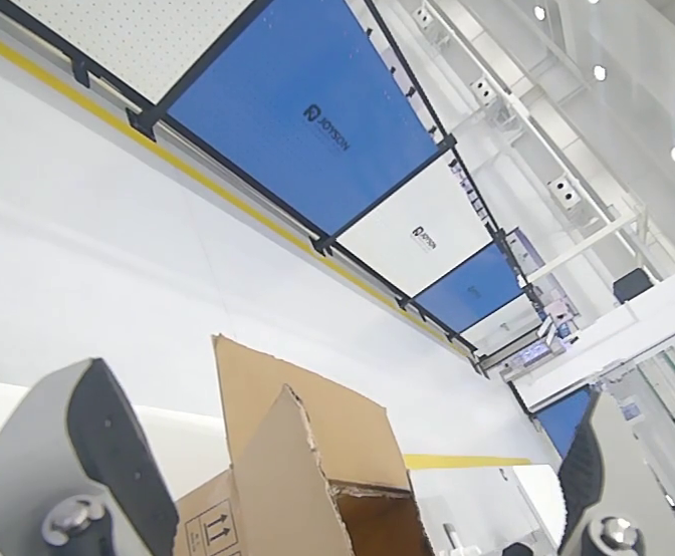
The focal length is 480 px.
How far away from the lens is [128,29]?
2.06 m

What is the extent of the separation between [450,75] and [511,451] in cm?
591.3

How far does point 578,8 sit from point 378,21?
24.038 ft

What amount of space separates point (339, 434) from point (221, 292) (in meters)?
1.62

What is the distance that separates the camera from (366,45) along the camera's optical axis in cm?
244.8

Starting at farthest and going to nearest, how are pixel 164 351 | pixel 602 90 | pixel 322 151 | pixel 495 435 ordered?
pixel 602 90, pixel 495 435, pixel 322 151, pixel 164 351

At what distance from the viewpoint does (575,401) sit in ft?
21.68

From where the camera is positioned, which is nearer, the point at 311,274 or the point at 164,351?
the point at 164,351

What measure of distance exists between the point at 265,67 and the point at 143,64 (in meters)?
0.52

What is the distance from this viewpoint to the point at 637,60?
7.59m

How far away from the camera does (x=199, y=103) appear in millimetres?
2381

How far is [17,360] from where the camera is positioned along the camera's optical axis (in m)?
1.08

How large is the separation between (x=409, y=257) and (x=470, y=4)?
6969 mm

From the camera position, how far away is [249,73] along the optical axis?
7.737 feet

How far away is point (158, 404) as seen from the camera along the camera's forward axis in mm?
1340

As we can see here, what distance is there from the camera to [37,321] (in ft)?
3.95

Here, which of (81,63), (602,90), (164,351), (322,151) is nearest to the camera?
(164,351)

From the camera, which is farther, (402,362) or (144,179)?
(402,362)

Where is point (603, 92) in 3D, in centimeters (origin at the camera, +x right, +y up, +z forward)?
(426.0, 297.1, 811.5)

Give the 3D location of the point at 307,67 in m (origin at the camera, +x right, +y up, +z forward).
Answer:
(-0.137, 0.964, 2.436)

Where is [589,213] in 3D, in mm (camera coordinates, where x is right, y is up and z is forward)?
(3801, 980, 7402)

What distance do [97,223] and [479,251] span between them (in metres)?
3.20

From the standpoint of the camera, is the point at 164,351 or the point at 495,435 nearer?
the point at 164,351
